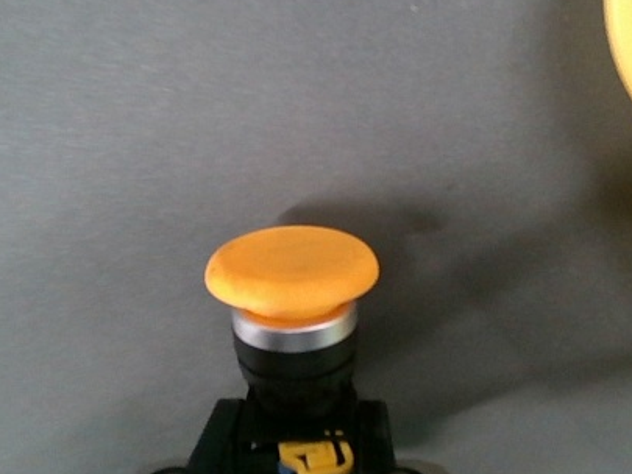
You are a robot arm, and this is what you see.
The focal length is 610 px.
Query: Planning a pinch grasp: is the yellow button seen at (286, 275) narrower than the 3 inches finger gap? Yes or no?
Result: Yes
Query: distance from camera to the yellow button seen at (286, 275) (inches)?
Result: 5.1
